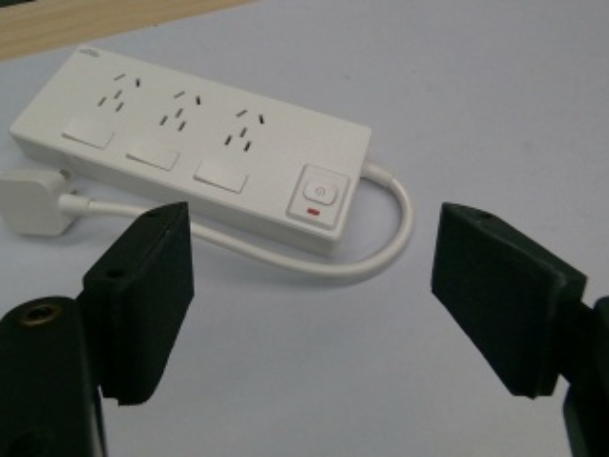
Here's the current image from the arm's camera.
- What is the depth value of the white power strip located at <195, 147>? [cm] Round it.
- 25 centimeters
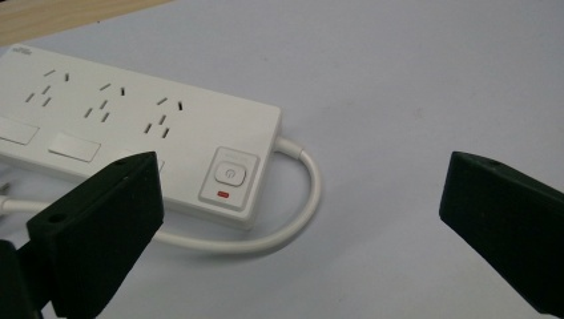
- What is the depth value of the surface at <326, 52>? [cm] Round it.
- 27 centimeters
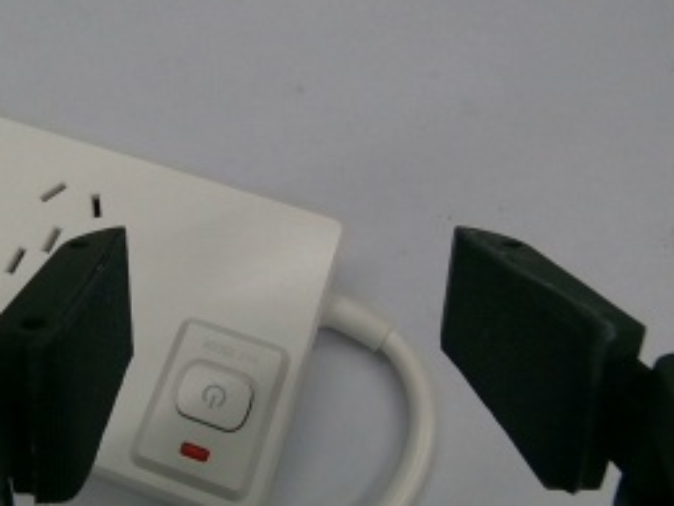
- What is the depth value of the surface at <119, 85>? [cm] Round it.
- 21 centimeters
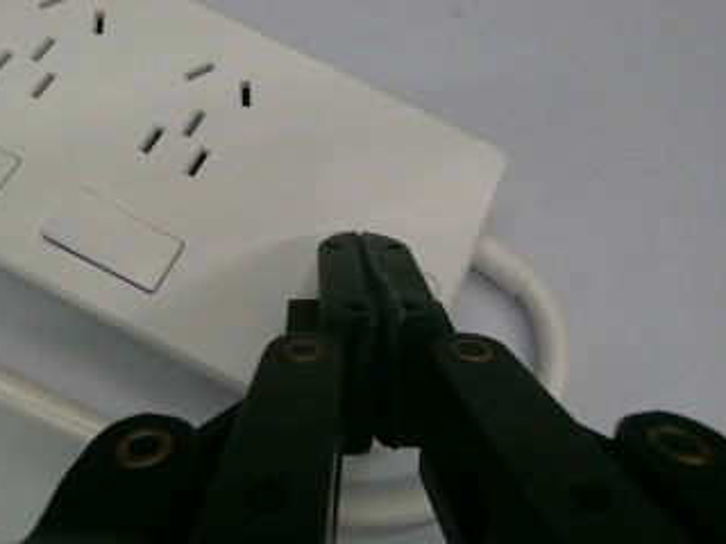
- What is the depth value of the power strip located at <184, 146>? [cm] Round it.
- 12 centimeters
